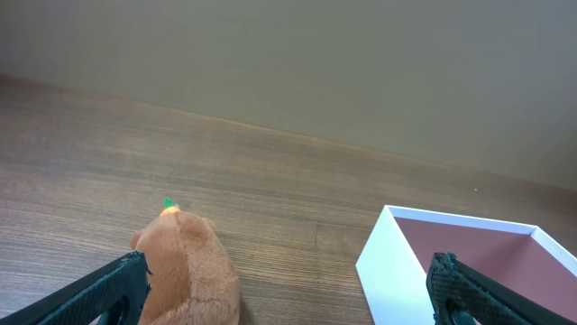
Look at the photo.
When pixel column 402, row 84 and pixel column 103, row 169 are compared by distance to the camera, the closer is pixel column 103, row 169.
The depth of pixel column 204, row 184 is 40.6 cm.
The segment joining pixel column 488, row 168 and pixel column 204, row 184 has a length of 63.6 cm.
Pixel column 233, row 167 lies at roughly 46.2 cm from the camera.
The estimated depth of pixel column 327, row 94 from the camera is 58.5 cm.
Pixel column 419, row 124 sits 61.6 cm from the camera.
Pixel column 103, row 169 lies at a distance from pixel column 419, row 124 of about 57.8 cm.
